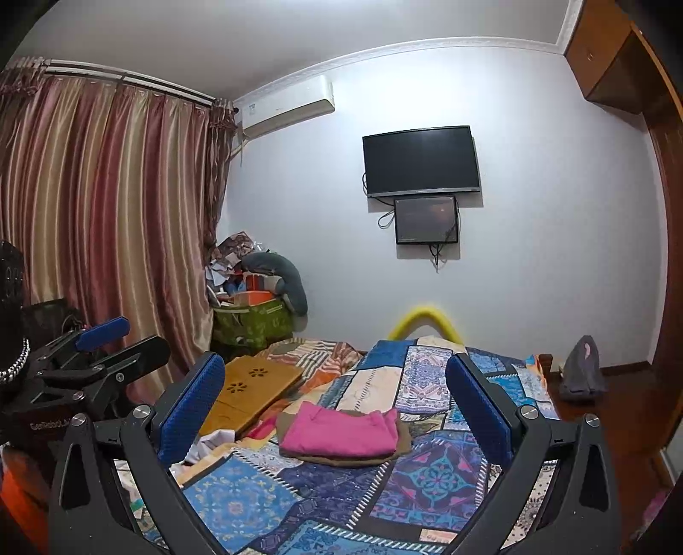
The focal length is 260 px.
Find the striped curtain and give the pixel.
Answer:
(106, 213)

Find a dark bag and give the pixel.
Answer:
(582, 369)

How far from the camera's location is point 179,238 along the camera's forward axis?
5.523 feet

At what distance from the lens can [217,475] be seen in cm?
38.3

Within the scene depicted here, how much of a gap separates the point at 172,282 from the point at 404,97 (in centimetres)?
208.9

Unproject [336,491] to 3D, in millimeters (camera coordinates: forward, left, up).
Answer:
(361, -5, -368)

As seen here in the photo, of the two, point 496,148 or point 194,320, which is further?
point 194,320

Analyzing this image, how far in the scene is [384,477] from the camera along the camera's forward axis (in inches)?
15.50

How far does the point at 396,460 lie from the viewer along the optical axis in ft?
1.409

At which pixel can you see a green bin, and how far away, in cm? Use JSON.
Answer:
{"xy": [252, 322], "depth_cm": 170.3}

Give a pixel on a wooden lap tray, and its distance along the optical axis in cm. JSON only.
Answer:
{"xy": [252, 391], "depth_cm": 87.5}

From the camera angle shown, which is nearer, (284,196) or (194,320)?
(194,320)

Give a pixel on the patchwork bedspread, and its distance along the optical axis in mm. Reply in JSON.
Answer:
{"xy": [431, 474], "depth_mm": 385}

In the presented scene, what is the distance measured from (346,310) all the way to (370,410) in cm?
122.2

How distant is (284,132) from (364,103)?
2.351ft

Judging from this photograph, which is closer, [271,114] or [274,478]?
[274,478]

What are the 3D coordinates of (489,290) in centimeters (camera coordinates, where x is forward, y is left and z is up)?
(146.9, -98.6, -4.4)

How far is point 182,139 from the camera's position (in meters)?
1.683

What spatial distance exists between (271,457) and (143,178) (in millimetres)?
1882

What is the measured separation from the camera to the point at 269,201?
2.055m

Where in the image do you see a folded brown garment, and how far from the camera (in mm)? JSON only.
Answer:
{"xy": [341, 460], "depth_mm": 479}

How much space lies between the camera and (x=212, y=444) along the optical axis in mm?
543

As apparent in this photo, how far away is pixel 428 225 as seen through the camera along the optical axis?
1.509 m
